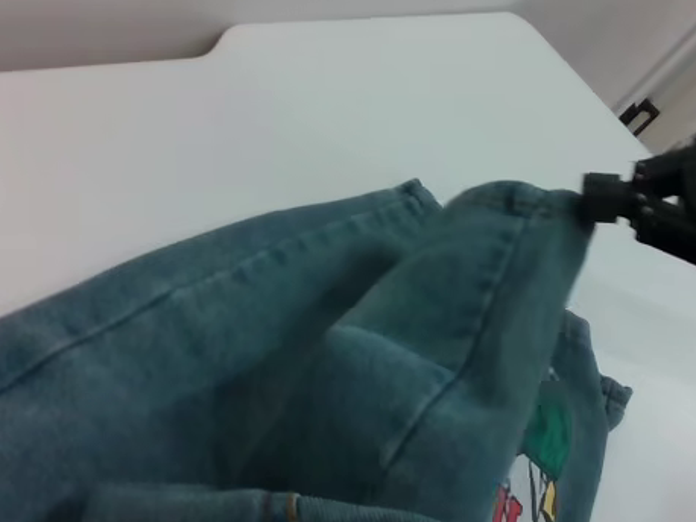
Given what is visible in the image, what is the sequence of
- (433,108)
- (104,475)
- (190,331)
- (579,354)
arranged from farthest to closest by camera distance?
(433,108) > (579,354) > (190,331) > (104,475)

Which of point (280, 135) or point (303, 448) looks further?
point (280, 135)

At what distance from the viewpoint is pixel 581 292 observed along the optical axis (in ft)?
1.925

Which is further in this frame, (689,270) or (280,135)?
(689,270)

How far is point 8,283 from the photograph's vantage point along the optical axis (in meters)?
0.351

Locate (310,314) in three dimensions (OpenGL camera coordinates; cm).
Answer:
(-1.7, -2.5, -42.4)

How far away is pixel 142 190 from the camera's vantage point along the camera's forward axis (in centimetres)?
42.3

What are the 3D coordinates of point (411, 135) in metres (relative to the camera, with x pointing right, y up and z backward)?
(0.040, 0.081, -0.593)

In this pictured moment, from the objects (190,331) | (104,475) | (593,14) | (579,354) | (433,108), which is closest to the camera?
(104,475)

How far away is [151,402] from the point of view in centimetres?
34.3

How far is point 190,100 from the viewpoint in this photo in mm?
487

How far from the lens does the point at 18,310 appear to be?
1.105 feet

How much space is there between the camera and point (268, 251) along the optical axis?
435mm

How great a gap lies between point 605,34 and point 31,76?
0.835 metres

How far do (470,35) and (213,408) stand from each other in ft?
1.591

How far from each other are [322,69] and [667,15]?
0.802 m

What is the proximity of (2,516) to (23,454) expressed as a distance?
2.2 centimetres

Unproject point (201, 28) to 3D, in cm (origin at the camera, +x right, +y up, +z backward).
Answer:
(-8.4, 13.4, -53.6)

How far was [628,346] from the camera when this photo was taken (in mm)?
577

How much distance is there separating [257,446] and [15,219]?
0.434 feet

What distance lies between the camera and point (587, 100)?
2.635ft

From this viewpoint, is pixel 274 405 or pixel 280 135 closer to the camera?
pixel 274 405

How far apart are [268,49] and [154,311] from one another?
0.806ft
